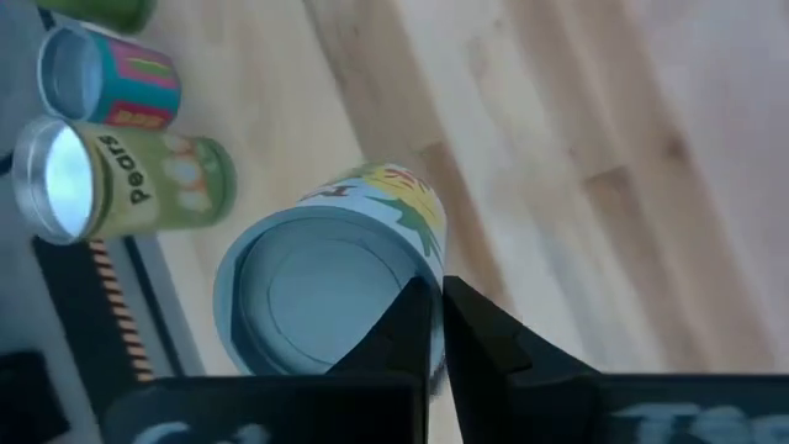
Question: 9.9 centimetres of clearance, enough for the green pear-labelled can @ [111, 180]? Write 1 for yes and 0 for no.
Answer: 1

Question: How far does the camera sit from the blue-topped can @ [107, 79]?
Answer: 25.4 centimetres

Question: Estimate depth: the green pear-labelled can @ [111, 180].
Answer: 20.8 centimetres

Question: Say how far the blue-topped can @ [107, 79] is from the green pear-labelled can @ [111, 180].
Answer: 9.1 centimetres

